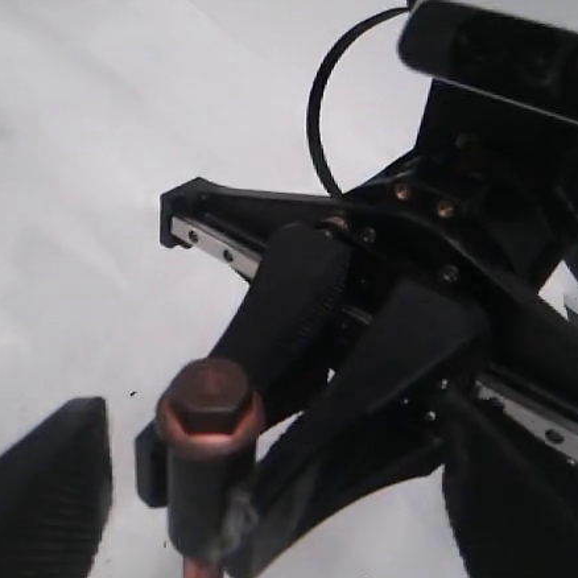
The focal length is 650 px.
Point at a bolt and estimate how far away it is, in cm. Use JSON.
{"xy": [210, 393], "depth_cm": 11.3}
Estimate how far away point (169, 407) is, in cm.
11.3
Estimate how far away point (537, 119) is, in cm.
17.2
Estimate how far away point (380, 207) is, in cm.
17.6
